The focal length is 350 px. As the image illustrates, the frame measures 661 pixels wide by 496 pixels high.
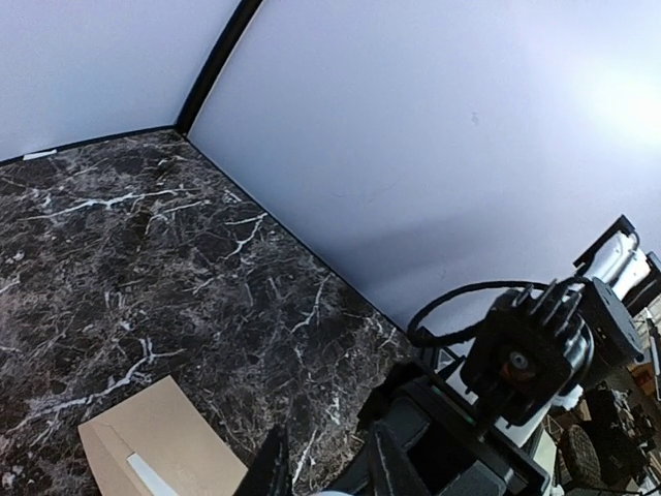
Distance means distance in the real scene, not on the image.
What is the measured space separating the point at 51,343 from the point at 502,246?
2.364 ft

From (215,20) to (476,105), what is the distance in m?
0.535

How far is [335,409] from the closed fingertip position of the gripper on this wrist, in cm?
40.7

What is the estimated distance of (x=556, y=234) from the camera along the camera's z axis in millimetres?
570

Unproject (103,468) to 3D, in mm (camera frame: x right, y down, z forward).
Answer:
(-203, 204, 243)

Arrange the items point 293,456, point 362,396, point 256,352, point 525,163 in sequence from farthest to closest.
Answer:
point 525,163, point 362,396, point 256,352, point 293,456

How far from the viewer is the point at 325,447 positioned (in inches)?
3.01

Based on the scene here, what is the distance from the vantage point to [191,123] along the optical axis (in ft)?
2.544

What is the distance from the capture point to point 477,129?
56.6cm

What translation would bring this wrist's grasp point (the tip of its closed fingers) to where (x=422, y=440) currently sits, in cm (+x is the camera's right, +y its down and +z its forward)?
(4.4, 3.3, 4.9)

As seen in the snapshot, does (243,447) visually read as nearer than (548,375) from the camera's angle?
No

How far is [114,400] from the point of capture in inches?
11.76

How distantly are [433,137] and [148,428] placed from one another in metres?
0.619

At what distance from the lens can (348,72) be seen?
2.014ft

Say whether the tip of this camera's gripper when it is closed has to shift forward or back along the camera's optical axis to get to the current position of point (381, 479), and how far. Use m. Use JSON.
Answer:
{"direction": "back", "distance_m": 0.024}

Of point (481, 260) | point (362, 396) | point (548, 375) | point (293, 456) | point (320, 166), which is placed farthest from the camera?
point (320, 166)

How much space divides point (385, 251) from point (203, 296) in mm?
390

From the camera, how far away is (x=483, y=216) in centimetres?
61.7

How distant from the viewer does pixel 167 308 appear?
0.418 metres

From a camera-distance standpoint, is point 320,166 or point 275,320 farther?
point 320,166

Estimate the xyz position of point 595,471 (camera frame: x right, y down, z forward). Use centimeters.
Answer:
(119.0, 96.5, 100.3)

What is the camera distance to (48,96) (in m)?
0.397

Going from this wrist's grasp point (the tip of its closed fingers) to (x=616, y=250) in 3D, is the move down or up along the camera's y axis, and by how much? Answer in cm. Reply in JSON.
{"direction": "up", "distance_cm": 5.3}

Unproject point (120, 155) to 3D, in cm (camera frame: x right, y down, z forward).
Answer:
(-36.0, -16.8, 55.0)

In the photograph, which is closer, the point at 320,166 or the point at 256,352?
the point at 256,352

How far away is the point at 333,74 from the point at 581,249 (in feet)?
1.931

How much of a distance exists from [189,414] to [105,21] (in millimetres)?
560
